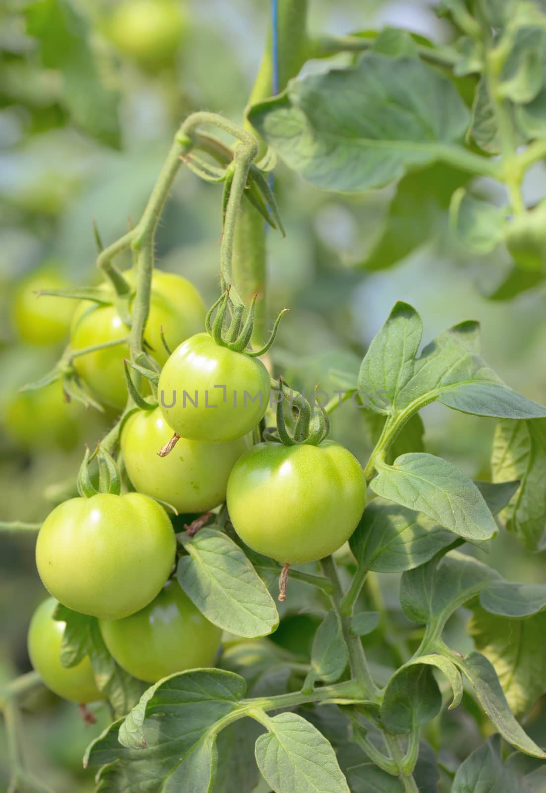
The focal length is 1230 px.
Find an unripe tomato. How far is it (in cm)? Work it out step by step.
Pixel: (105, 553)
Opposite edges: (37, 566), (175, 539)
Apparent span = √((175 − 37)² + (566 − 539)²) = 141 px
True span ≈ 5.9 cm
Distance = focal length × true span ÷ apparent span = 1230 × 5.9 ÷ 141 = 51.5 cm
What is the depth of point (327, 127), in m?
0.695
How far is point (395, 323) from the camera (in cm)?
55.8
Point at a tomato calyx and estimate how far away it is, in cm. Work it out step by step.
Pixel: (237, 325)
Opposite edges: (209, 309), (270, 346)
Apparent span = √((270 − 209)² + (346 − 309)²) = 71 px
True span ≈ 2.9 cm
Distance = focal length × true span ÷ apparent span = 1230 × 2.9 ÷ 71 = 50.2 cm
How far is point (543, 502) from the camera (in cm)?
59.4
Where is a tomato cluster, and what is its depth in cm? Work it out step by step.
Pixel: (187, 480)
Opposite edges: (98, 696), (225, 343)
Apparent span = √((225 − 98)² + (696 − 343)²) = 375 px
True span ≈ 15.9 cm
Distance = focal length × true span ÷ apparent span = 1230 × 15.9 ÷ 375 = 52.2 cm
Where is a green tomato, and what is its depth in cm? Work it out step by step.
Pixel: (110, 327)
Opposite edges: (79, 372), (194, 287)
Apparent span = √((194 − 79)² + (372 − 287)²) = 143 px
True span ≈ 7.1 cm
Distance = focal length × true span ÷ apparent span = 1230 × 7.1 ÷ 143 = 61.1 cm
